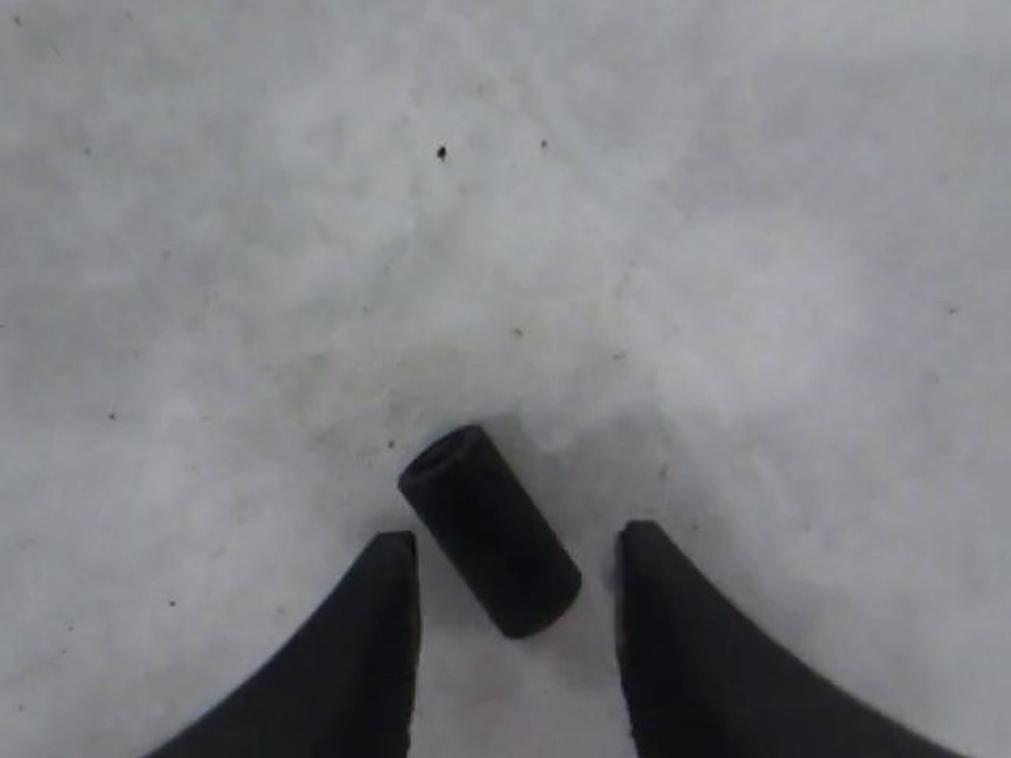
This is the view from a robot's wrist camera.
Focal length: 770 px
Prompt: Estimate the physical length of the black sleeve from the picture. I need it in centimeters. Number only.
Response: 3.8

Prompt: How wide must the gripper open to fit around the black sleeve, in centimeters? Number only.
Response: 1.7

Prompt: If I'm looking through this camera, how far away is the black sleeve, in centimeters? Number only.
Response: 13.1

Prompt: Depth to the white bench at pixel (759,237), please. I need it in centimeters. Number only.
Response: 13.5

